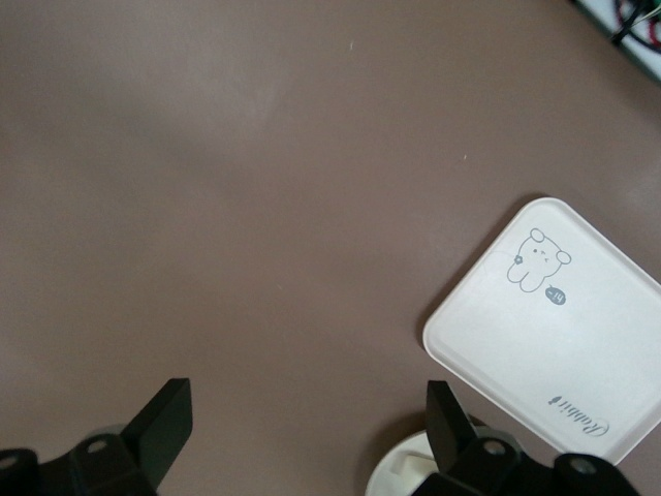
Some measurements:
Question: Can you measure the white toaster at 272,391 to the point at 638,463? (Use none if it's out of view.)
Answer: none

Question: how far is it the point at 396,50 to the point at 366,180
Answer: Around 133 mm

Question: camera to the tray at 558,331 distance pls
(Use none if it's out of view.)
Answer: Around 465 mm

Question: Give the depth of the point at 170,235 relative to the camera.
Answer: Around 429 mm

